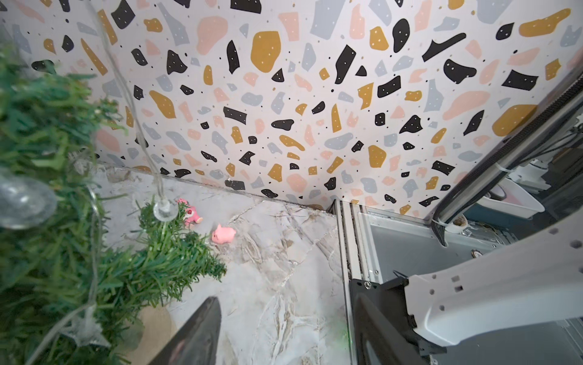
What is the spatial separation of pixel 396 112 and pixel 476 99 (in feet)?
0.442

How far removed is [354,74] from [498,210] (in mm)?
547

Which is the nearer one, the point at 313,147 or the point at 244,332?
the point at 244,332

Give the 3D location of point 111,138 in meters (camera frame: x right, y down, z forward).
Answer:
(-0.446, -0.123, 0.516)

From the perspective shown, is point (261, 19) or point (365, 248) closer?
point (261, 19)

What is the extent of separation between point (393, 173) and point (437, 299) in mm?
338

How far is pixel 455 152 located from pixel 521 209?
298 millimetres

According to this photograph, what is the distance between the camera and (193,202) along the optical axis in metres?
0.486

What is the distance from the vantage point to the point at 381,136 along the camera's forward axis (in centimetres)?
44.7

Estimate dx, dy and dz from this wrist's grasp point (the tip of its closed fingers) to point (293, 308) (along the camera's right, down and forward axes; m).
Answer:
(0.011, 0.151, 0.278)

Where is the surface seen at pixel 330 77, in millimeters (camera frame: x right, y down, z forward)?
(80, -199, 386)

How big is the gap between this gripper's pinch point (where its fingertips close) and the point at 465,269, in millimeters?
226

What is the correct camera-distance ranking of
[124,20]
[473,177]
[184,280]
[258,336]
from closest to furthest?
1. [184,280]
2. [258,336]
3. [124,20]
4. [473,177]

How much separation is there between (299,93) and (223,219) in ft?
1.004

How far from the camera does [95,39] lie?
380 mm

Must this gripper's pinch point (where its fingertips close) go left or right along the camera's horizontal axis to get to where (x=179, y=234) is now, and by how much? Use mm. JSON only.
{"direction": "left", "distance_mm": 97}

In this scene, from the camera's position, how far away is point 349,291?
0.409m

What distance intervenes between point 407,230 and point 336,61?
1.448 feet

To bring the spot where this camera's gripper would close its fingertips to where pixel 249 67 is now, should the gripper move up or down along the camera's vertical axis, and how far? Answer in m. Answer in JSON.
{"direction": "up", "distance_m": 0.267}

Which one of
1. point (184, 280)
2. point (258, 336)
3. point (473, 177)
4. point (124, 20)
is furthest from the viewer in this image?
point (473, 177)

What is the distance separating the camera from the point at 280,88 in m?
0.406

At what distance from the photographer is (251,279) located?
393 mm

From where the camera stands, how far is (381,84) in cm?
38.3

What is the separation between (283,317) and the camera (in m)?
0.360

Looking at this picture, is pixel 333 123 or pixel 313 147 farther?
pixel 313 147

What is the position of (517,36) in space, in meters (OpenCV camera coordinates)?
(0.355, -0.223, 0.317)

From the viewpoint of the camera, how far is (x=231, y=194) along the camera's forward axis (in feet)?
1.728
